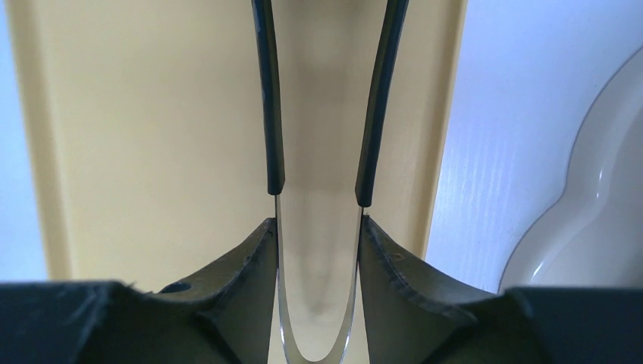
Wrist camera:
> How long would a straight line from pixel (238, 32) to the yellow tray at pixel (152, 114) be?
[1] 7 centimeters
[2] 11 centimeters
1
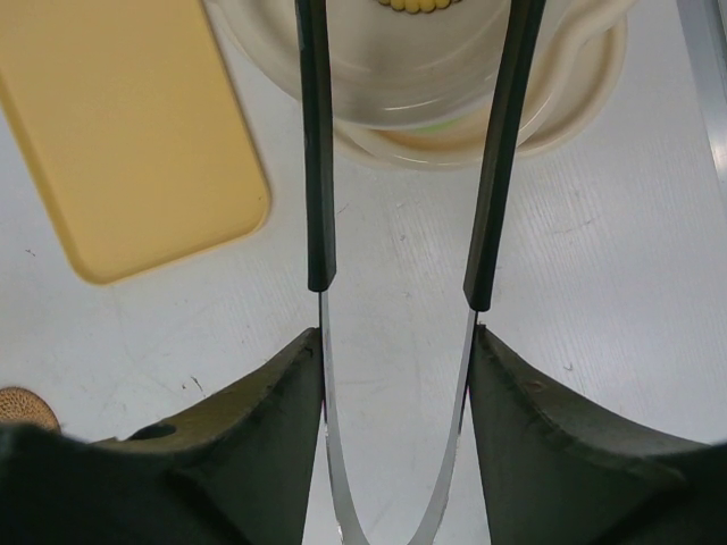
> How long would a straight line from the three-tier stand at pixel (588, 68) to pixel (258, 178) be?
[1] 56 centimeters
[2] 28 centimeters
2
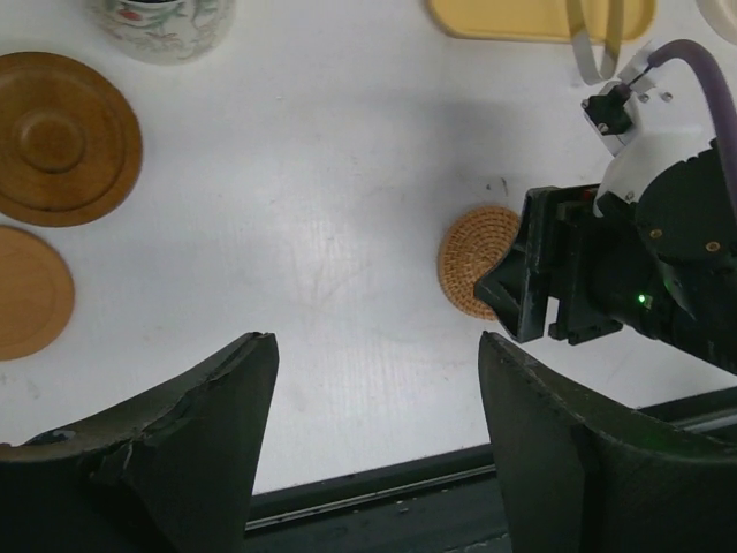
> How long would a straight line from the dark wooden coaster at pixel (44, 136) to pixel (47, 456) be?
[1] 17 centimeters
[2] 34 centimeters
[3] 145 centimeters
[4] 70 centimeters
2
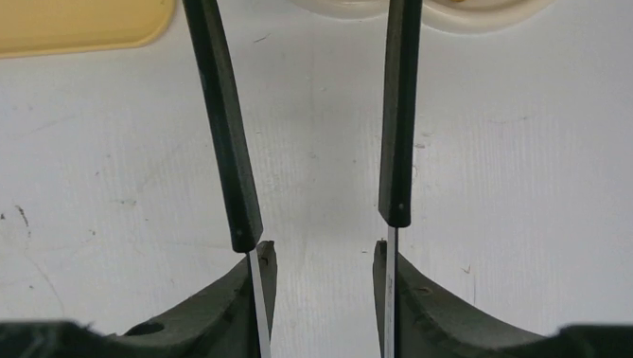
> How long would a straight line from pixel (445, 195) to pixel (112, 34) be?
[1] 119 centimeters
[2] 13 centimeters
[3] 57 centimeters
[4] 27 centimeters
4
